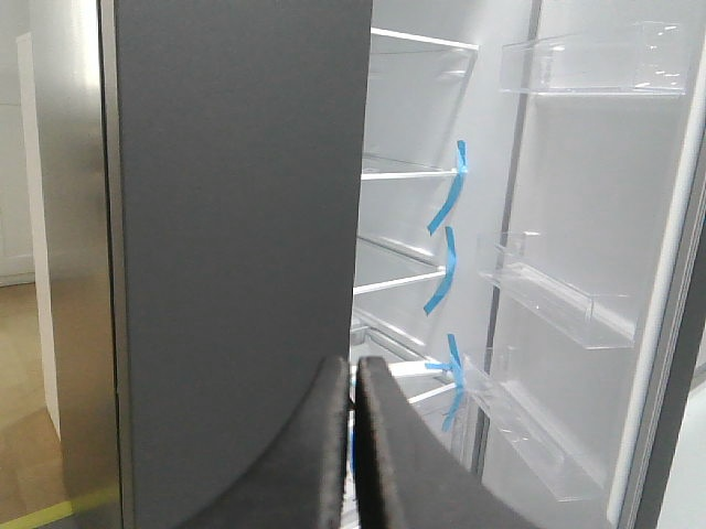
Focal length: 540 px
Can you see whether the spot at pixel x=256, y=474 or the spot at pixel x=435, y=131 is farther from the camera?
The spot at pixel x=435, y=131 lies farther out.

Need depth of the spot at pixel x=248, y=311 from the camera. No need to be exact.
I'd say 0.74 meters.

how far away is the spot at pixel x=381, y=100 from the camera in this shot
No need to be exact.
1.26 meters, roughly.

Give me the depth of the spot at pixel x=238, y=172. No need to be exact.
That's 0.68 meters.

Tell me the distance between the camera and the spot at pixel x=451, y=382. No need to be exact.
The spot at pixel x=451, y=382 sits about 1.10 meters away.

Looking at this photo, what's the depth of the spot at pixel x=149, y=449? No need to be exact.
The spot at pixel x=149, y=449 sits about 0.70 meters away.

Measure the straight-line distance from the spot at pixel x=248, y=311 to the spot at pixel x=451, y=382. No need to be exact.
Close to 0.53 meters.

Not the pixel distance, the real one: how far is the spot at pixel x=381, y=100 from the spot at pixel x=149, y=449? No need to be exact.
About 0.88 meters, straight-line.

